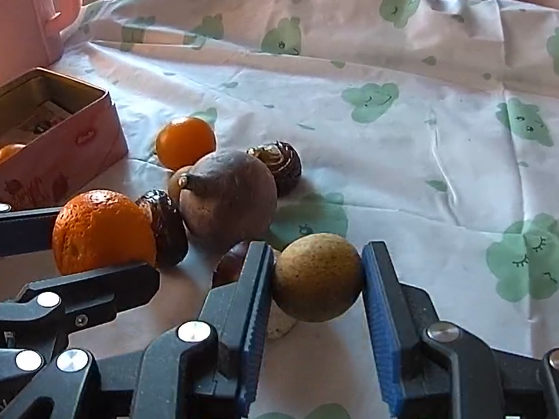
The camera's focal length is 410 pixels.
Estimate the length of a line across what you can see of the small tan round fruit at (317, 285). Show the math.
Physical span ~ 2.5 cm
Edge pixels: (317, 233), (317, 321)
Apparent span = 321 - 233 = 88 px
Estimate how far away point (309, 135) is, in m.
0.280
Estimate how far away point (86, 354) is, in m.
0.065
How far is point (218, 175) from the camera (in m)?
0.180
